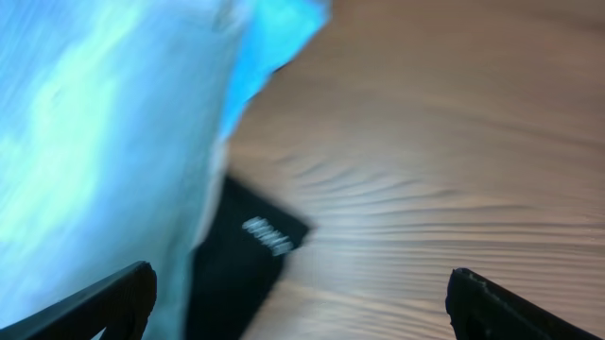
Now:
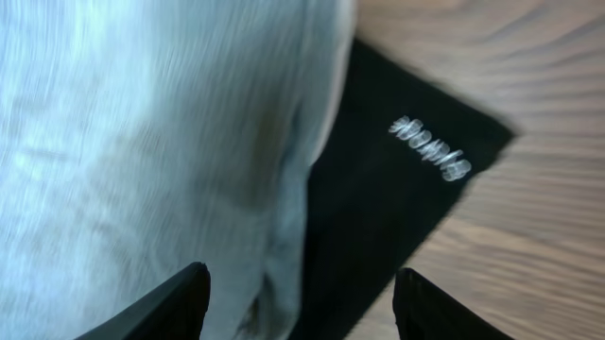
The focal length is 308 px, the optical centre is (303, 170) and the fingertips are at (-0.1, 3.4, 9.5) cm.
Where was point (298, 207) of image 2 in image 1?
[182, 275]
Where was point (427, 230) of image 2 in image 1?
[266, 291]
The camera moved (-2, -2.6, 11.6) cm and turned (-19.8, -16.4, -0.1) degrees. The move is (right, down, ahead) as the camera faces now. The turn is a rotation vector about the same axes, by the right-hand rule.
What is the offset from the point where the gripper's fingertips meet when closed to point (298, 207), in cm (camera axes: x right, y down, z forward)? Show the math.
Match in image 1: (182, 275)
Lens distortion: small
Corrected for the turn = (182, 275) rotated by (19.8, 16.4, 0.1) degrees = (280, 161)
Disparity in y = 161 - 207 = -46 px
Pixels from centre = 161 - 170 = -9 px
Depth = (focal length * move down - pixels from centre * move ahead) / disparity = (308 * (-2.6) - (-9) * 11.6) / (-46) = (-800.8 - (-104.4)) / (-46) = -696.4 / (-46) = 15.1 cm
Right of the camera = (x - centre x) * depth / focal length = (298 - 303) * 15.1 / 308 = -0.2 cm
Down from the camera = (y - centre y) * depth / focal length = (207 - 170) * 15.1 / 308 = 1.8 cm
Offset = (right, down, depth) - fingertips = (-0.2, 1.8, 15.1) - (-0.1, 3.4, 9.5) = (-0.1, -1.6, 5.6) cm
If I closed now, would that point be between the fingertips? no
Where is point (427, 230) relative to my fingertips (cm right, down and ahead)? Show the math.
Match in image 1: (266, 291)
Lens distortion: small
Corrected for the turn = (266, 291) rotated by (19.8, 16.4, 0.1) degrees = (355, 179)
Disparity in x = 355 - 427 = -72 px
Pixels from centre = 355 - 303 = 52 px
Depth = (focal length * move right - pixels from centre * move ahead) / disparity = (308 * (-2) - 52 * 11.6) / (-72) = (-616 - 603.2) / (-72) = -1219.2 / (-72) = 16.9 cm
Right of the camera = (x - centre x) * depth / focal length = (427 - 303) * 16.9 / 308 = 6.8 cm
Down from the camera = (y - centre y) * depth / focal length = (230 - 170) * 16.9 / 308 = 3.3 cm
Offset = (right, down, depth) - fingertips = (6.8, 3.3, 16.9) - (-0.1, 3.4, 9.5) = (6.9, -0.1, 7.4) cm
If I closed now, would that point be between the fingertips? no
